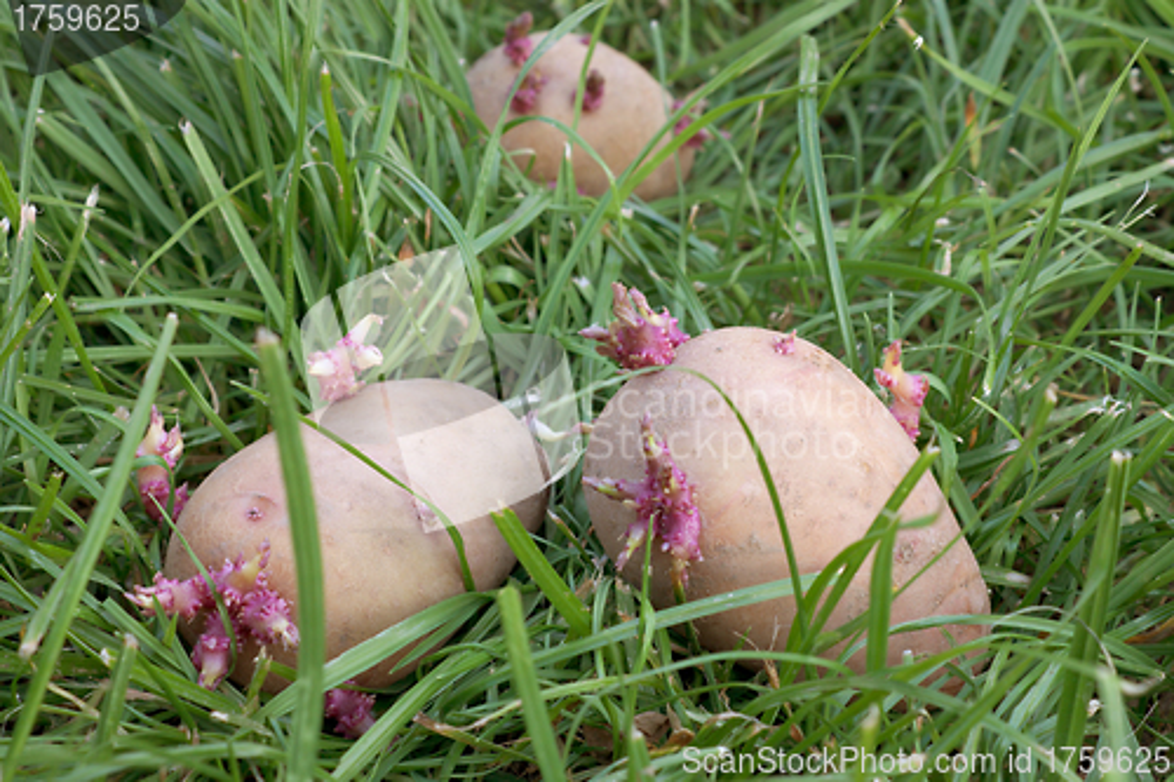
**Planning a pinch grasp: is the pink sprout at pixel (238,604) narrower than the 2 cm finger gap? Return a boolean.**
False

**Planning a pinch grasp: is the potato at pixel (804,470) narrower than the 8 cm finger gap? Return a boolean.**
True

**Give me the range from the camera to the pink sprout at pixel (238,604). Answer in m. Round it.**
Roughly 0.25 m

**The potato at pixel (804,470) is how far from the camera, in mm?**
Roughly 250 mm

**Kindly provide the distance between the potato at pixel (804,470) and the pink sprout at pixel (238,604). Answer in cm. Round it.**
Roughly 11 cm

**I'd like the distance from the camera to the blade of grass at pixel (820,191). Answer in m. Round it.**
Roughly 0.30 m

